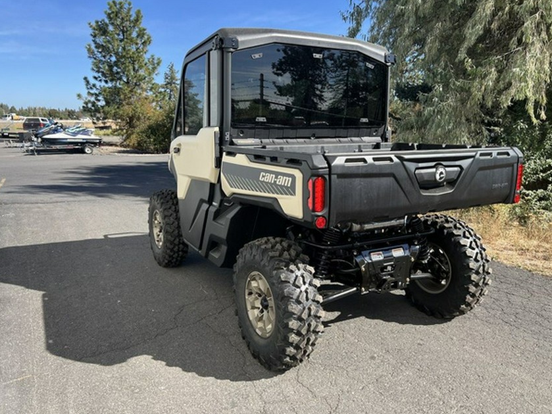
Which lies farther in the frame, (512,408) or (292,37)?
(292,37)

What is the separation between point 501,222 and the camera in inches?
297

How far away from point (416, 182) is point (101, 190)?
445 inches

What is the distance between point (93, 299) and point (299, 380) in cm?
250

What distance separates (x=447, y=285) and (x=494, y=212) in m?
4.60

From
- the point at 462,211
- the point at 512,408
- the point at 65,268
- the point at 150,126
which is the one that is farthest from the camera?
the point at 150,126

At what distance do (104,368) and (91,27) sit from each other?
32.9m

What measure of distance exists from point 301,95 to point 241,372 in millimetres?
2432

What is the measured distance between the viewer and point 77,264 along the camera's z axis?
5800 mm

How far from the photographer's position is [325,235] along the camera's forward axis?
355cm

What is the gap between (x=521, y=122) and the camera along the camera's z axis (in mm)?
8516

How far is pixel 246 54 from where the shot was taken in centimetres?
377

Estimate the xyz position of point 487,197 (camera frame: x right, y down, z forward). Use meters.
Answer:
(1.62, -0.08, 3.42)

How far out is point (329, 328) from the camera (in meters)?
3.92

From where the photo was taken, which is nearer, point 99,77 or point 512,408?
point 512,408

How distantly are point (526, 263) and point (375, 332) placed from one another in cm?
299

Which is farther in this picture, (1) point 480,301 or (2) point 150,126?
(2) point 150,126

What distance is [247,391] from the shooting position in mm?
3007

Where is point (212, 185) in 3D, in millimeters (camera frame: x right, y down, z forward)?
(-569, -190, 4078)

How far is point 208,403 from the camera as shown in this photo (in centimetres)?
287

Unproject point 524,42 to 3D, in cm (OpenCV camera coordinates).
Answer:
(451, -299, 818)

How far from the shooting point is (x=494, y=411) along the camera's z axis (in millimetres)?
2744

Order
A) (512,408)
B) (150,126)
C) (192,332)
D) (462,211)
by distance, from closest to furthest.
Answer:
(512,408), (192,332), (462,211), (150,126)
